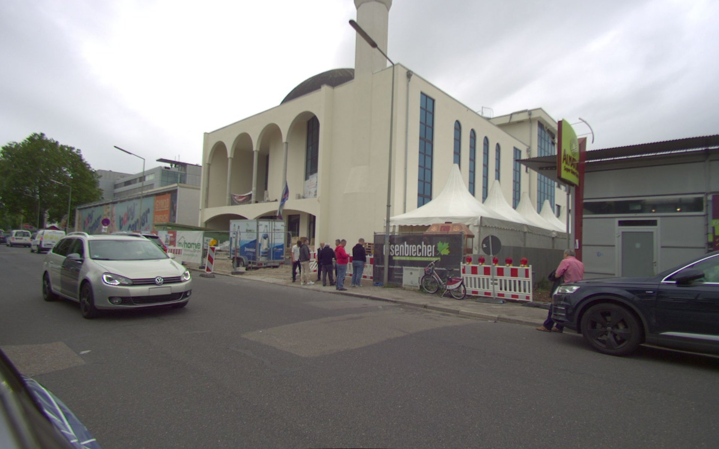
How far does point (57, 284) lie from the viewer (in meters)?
7.50

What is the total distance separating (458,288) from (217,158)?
3224 centimetres

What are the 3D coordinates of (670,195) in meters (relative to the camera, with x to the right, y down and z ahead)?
(10.52, -0.90, 12.42)

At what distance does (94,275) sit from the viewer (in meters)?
6.60

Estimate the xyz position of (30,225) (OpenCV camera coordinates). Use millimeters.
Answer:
(-68891, 346, 79630)

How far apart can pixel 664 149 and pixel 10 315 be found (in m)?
17.7

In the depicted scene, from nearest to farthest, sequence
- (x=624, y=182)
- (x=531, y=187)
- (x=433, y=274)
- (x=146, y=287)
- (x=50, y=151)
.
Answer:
(x=146, y=287) < (x=433, y=274) < (x=624, y=182) < (x=531, y=187) < (x=50, y=151)

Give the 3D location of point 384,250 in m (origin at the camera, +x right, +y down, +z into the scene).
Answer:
(1.14, 0.98, 13.88)

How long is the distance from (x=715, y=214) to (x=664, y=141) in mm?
2672

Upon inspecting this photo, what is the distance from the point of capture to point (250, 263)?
19336 millimetres

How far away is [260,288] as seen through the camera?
12.3 metres

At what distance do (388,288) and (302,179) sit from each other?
1765 centimetres

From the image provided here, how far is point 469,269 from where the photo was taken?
1160 cm

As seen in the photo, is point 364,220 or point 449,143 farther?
point 449,143

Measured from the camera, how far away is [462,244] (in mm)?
12276

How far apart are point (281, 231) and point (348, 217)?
4571 mm

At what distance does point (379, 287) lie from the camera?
1350 centimetres

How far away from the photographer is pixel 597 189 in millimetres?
13859

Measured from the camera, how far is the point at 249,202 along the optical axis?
31468 mm

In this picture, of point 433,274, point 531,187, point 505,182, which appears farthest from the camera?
point 531,187

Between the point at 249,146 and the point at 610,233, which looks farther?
the point at 249,146

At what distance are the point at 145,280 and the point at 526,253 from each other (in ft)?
54.5

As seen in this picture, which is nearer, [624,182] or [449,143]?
[624,182]
